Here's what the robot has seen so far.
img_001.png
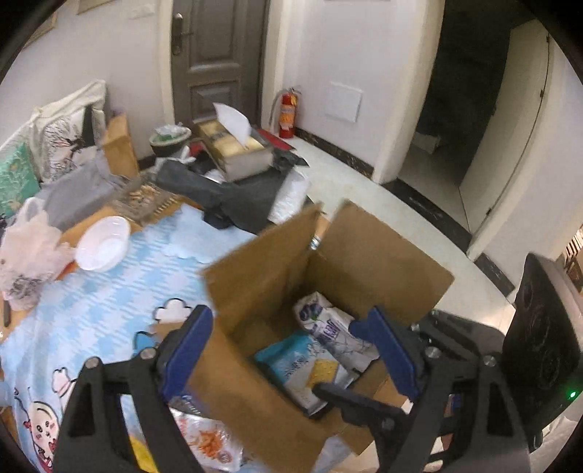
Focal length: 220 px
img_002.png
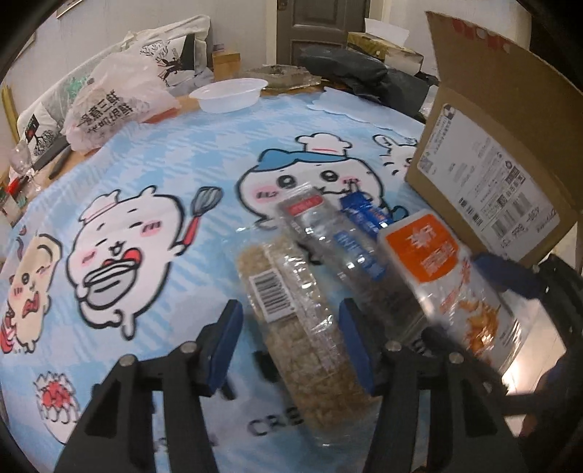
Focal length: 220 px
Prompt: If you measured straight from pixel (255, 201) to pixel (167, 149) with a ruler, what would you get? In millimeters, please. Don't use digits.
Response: one hundred seventy-seven millimetres

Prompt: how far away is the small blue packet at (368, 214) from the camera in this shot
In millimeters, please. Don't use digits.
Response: one hundred sixty-three millimetres

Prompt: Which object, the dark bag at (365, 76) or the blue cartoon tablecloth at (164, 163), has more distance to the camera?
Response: the dark bag

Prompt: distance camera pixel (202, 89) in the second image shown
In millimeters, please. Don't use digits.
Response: three hundred twenty-five millimetres

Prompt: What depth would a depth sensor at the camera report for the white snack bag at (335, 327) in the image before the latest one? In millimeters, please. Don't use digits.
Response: two hundred fifty millimetres

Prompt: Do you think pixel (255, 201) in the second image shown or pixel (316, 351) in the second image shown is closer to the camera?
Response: pixel (316, 351) in the second image shown

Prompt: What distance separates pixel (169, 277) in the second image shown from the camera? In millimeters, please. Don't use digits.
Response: one hundred forty-one millimetres

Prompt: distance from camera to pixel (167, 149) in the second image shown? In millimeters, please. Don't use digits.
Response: two hundred forty-eight millimetres

